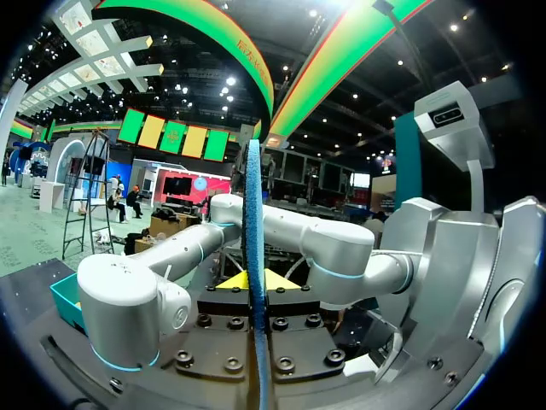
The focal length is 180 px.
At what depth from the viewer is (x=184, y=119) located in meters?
6.52

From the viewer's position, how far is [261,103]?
482.7 centimetres

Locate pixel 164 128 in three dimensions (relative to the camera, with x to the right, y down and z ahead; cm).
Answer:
(-431.0, -318.4, 625.9)

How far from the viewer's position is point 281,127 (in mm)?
5873

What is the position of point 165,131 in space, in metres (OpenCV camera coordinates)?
(-4.199, -3.048, 6.266)

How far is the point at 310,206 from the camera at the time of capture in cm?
251.8

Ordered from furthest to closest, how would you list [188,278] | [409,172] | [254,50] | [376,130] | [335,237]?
[376,130] > [254,50] > [188,278] > [409,172] > [335,237]

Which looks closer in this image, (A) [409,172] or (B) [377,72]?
(A) [409,172]

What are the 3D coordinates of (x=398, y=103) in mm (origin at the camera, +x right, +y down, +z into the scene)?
(4367, -3312, 4064)

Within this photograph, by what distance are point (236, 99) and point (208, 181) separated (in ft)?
10.55

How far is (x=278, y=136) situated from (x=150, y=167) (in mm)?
5218

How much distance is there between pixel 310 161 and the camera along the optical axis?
2.46 metres

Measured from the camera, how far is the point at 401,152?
5.933 feet

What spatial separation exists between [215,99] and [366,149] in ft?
21.50

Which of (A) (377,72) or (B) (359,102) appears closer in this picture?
(A) (377,72)

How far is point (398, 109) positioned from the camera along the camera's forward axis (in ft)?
14.09

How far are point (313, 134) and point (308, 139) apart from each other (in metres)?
0.35

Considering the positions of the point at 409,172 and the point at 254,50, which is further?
the point at 254,50

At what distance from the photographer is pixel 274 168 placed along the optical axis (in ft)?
7.75

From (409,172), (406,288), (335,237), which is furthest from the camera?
(409,172)

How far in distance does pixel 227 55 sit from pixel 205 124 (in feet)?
13.26

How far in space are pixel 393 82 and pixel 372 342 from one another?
19.856 ft

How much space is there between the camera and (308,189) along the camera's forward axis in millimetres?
2517
